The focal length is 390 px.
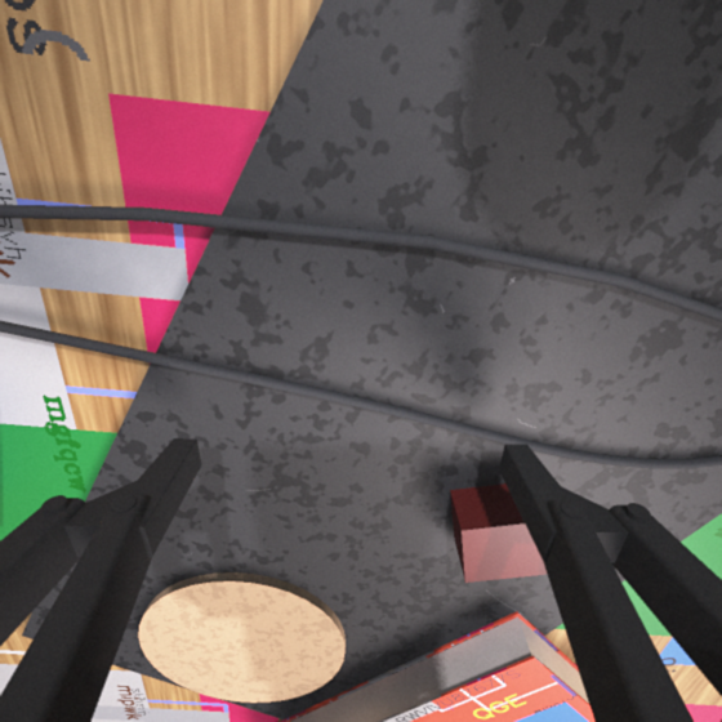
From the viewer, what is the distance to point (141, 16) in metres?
0.086

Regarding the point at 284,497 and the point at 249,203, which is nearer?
the point at 249,203

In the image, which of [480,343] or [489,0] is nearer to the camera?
[489,0]

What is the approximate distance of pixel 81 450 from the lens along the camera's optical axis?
0.137 m

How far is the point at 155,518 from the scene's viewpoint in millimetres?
88

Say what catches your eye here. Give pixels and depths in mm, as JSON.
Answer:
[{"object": "block", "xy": [493, 535], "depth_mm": 126}, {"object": "coaster", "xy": [243, 637], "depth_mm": 174}]

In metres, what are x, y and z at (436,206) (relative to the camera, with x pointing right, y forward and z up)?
(0.020, 0.100, 0.040)

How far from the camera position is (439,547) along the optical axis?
15.4cm

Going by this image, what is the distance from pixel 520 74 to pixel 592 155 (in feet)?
0.086

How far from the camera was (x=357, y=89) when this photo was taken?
3.53 inches

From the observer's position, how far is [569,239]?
0.340ft

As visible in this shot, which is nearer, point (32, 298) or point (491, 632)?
point (32, 298)

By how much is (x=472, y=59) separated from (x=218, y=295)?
0.085 metres

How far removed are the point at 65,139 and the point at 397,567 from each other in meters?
0.177

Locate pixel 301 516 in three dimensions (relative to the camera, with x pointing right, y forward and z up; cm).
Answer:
(-2.3, 14.7, -5.9)

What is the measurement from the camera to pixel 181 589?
16.0 cm

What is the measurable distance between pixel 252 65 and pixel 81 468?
5.54 inches

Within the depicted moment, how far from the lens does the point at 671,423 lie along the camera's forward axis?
0.129 m
